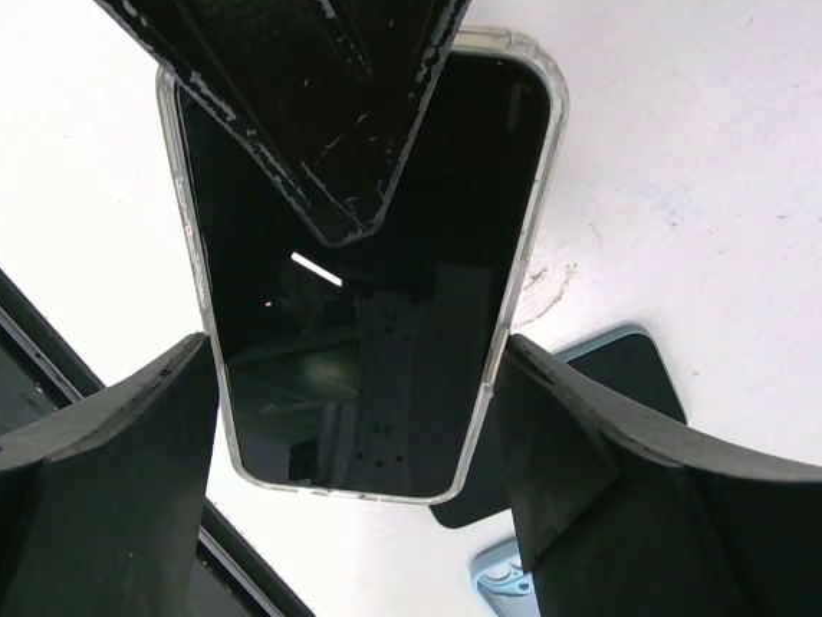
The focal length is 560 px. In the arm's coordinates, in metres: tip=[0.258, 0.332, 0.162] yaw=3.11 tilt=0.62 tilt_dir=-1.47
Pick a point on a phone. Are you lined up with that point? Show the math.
Phone: pixel (359, 347)
Where the gripper would land if it went straight down: (358, 342)
Offset right in the image ~ 0.002 m
Offset up in the image ~ 0.004 m
Image right, in the arm's axes = (cos(yaw), sin(yaw)) = (cos(3.11), sin(3.11)) = (-1.000, 0.032)
Image up, in the arm's axes = (-sin(yaw), cos(yaw)) = (-0.032, -1.000)
Move = offset right * image right + offset up * image up = 0.002 * (-1.000, 0.032) + 0.004 * (-0.032, -1.000) = (-0.002, -0.004) m
New position = tip + move = (0.258, 0.332) + (-0.002, -0.004) = (0.256, 0.328) m
Length of the move = sqrt((-0.002)**2 + (-0.004)**2) = 0.004 m
Lined up (within 0.02 m)? 0.004 < 0.02, so yes
